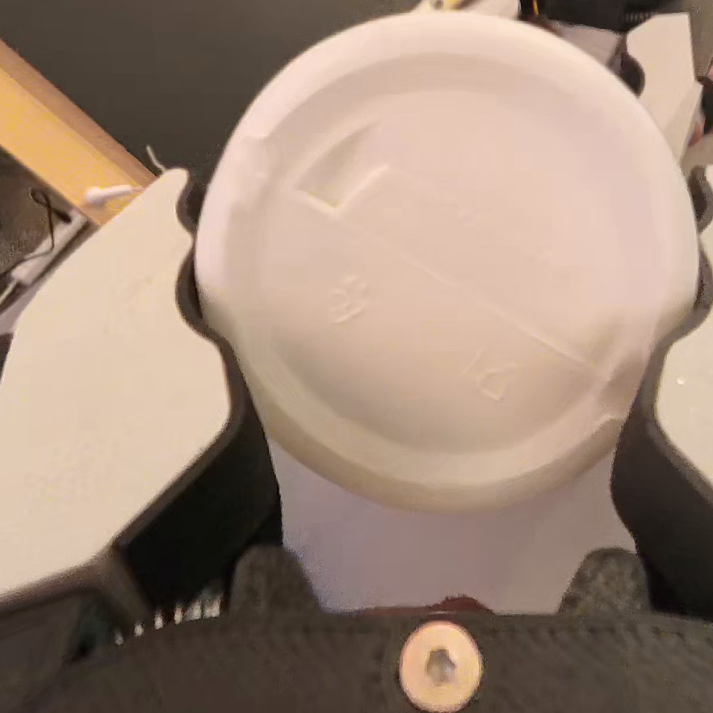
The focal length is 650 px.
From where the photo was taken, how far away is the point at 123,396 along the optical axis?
8.3 centimetres

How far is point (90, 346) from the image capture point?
0.089 metres

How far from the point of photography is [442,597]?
1.390 feet

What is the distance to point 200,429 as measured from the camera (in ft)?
0.255

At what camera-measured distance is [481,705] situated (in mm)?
53

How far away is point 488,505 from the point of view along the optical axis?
101mm

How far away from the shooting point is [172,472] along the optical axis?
0.074 metres

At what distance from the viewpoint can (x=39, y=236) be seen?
184.6 centimetres
